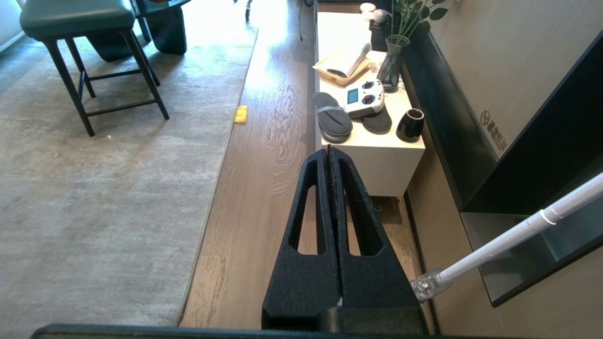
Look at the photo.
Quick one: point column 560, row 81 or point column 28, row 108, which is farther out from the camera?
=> point column 28, row 108
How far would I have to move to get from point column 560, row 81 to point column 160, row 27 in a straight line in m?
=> 2.17
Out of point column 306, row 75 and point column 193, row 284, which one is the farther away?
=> point column 306, row 75
